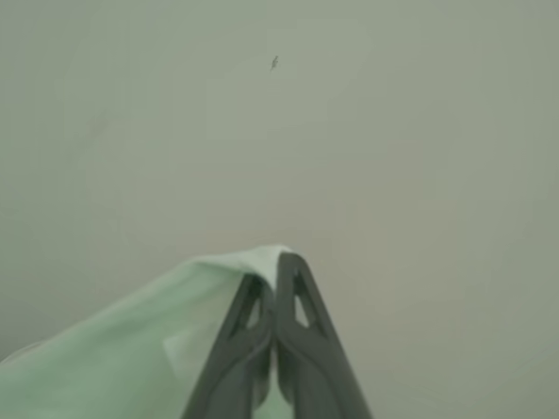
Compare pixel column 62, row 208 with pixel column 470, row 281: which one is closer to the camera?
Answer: Looks like pixel column 62, row 208.
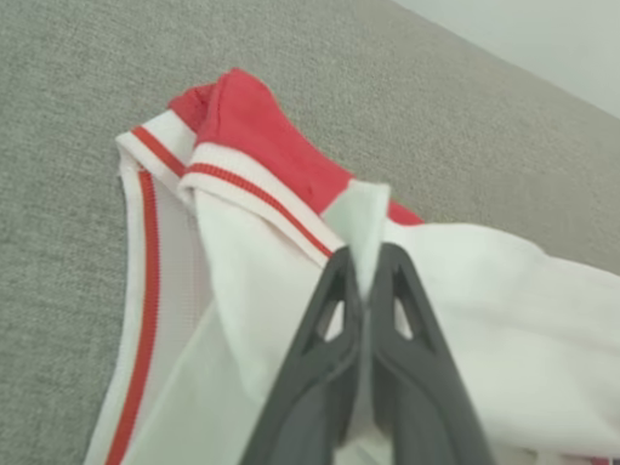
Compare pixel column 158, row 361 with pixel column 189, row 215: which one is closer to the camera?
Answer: Looks like pixel column 158, row 361.
